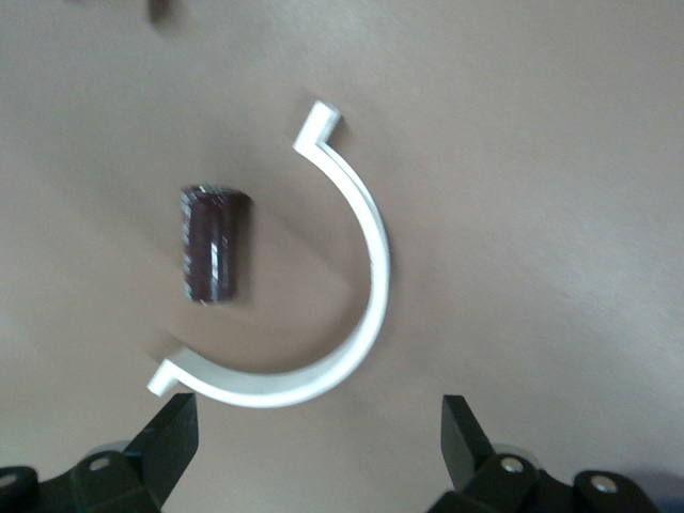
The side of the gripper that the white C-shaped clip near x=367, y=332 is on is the right.
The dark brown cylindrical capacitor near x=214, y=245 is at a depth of 8.8 inches.
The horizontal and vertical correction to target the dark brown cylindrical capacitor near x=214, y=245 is 2.4 inches left and 2.6 inches up.
